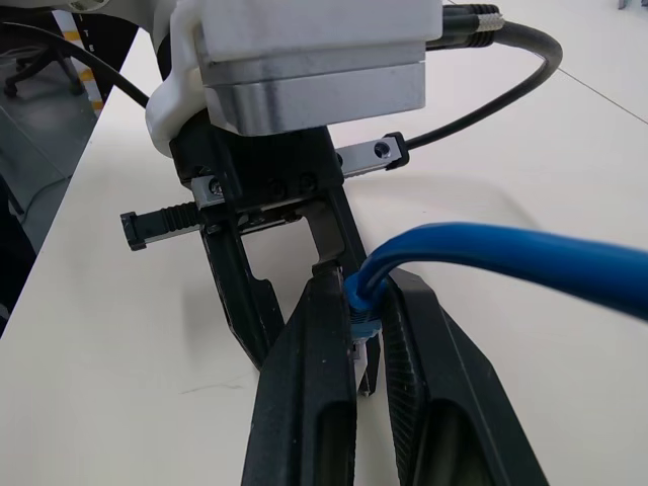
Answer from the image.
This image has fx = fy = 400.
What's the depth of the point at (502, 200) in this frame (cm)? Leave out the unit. 23.1
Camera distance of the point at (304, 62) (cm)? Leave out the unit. 7.2
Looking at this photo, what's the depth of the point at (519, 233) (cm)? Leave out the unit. 5.1
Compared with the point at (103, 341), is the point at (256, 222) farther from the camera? No
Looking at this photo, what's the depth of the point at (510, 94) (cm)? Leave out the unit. 17.5
